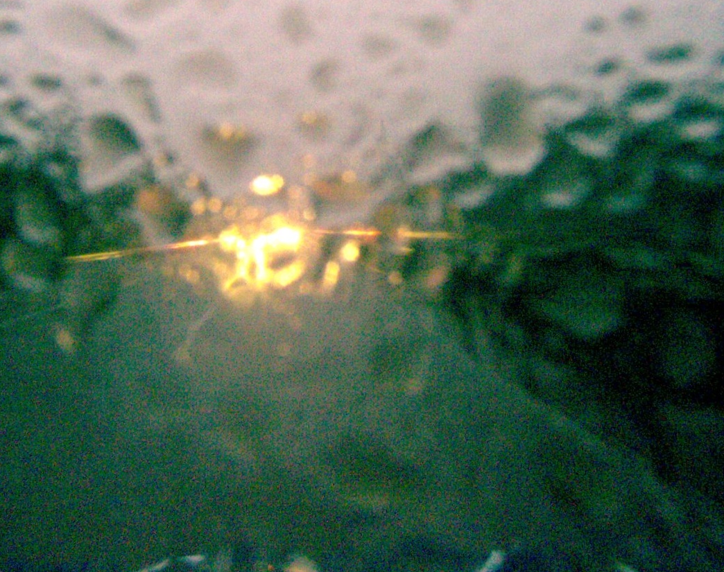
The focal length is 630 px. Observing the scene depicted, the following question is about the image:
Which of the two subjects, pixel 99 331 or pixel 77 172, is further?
pixel 77 172

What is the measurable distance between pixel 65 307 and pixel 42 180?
45613 mm

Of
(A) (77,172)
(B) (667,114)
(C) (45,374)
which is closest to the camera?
(C) (45,374)

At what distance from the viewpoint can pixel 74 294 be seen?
17519 millimetres

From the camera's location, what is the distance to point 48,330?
428 inches

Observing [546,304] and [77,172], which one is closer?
[546,304]

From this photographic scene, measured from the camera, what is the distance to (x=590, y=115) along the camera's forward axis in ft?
237

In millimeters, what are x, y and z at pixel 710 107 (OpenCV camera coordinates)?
(31286, -16471, 60988)

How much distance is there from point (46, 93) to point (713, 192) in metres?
56.4

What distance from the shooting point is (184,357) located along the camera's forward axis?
8409 millimetres

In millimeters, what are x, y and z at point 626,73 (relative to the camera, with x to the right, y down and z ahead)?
(25705, -21223, 64835)

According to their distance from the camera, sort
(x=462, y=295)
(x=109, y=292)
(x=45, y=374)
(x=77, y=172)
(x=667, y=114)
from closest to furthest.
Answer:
(x=45, y=374)
(x=462, y=295)
(x=109, y=292)
(x=77, y=172)
(x=667, y=114)

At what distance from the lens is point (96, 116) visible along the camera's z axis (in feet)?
190

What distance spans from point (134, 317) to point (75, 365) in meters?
4.62

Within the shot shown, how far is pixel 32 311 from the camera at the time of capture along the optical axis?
13.8 meters

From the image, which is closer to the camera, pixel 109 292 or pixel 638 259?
pixel 638 259

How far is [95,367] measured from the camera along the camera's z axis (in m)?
7.78

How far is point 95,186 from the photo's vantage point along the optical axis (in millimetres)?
55665

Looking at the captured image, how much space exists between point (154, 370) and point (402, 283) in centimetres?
1042

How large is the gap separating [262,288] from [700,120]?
211 feet

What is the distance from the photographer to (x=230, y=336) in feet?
31.7

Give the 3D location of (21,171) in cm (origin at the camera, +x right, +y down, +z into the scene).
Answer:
(-3356, -1112, 5744)

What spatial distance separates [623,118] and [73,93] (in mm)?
55287
